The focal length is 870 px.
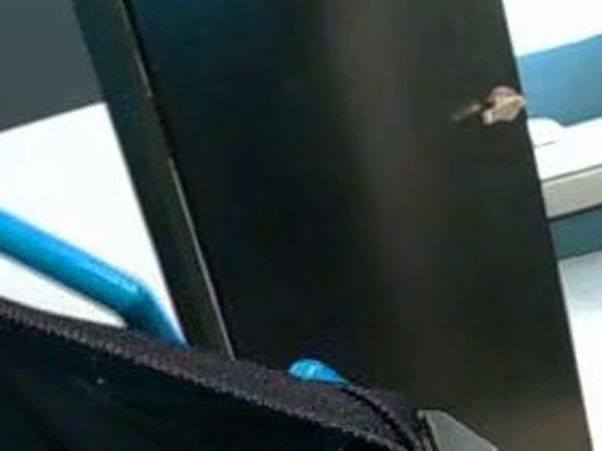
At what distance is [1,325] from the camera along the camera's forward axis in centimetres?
12.1

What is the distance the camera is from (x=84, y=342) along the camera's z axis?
11.1 cm

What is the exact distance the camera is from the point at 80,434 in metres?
0.116

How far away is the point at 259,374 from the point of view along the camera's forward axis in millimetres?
105

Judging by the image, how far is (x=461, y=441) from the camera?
9.1 cm

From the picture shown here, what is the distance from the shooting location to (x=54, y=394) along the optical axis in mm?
117

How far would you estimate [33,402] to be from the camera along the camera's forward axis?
0.395 feet

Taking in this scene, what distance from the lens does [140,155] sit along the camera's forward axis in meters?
1.207
